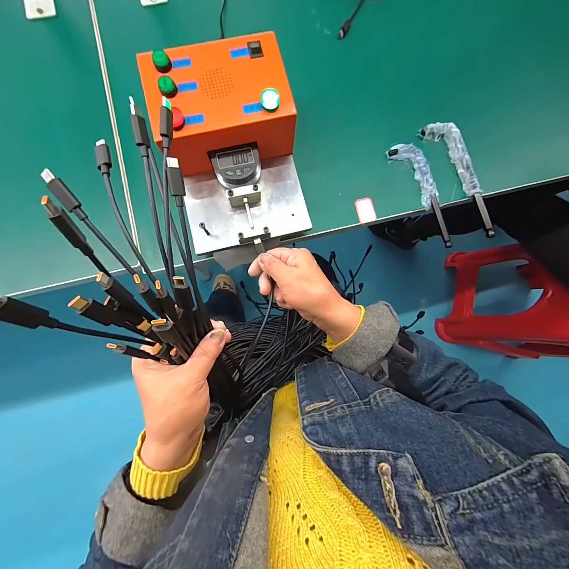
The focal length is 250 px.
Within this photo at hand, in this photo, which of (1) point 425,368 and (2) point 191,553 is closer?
(2) point 191,553

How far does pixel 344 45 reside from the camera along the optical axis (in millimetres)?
388

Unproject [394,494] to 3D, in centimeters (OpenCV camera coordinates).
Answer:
(6.3, 12.0, 14.2)

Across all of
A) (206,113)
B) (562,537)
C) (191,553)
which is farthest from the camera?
(206,113)

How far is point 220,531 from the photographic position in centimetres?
15.1

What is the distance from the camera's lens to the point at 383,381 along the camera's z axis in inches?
9.24

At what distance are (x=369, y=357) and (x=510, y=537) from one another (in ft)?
0.499

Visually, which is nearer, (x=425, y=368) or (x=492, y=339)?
(x=425, y=368)

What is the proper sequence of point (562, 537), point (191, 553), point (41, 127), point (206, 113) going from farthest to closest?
1. point (41, 127)
2. point (206, 113)
3. point (191, 553)
4. point (562, 537)

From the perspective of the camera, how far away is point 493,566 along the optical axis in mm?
111

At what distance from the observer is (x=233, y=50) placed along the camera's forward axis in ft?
0.882

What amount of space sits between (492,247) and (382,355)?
35.55 inches

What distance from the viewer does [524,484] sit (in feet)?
0.446

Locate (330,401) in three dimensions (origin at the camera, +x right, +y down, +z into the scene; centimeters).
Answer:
(4.4, 11.2, 23.6)

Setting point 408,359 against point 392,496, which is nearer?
point 392,496

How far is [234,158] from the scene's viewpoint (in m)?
0.291

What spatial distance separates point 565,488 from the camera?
0.417 feet

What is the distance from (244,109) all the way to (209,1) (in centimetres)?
29.6

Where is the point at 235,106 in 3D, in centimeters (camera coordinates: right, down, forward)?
(-5.1, -18.8, 26.1)

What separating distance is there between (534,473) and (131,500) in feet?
0.953

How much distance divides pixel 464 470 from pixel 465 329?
1037mm

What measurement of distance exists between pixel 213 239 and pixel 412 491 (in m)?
0.292

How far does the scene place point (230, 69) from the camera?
0.266 meters
